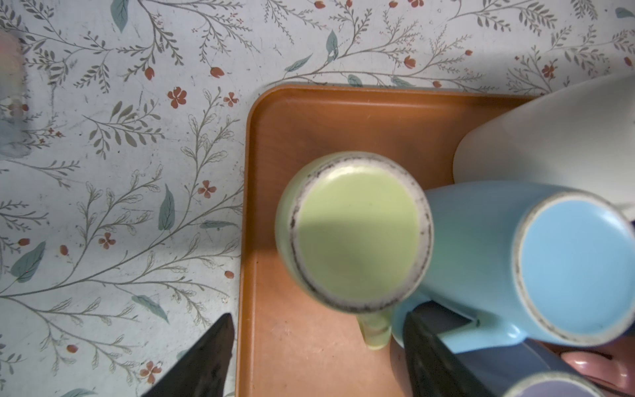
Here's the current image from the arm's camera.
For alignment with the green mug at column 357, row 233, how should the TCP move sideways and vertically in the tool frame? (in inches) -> right: 0.7; up: 1.5
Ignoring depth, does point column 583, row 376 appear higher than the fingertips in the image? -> no
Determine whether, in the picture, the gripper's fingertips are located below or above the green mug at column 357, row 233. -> below
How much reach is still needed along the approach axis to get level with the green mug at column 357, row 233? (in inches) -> 0.4
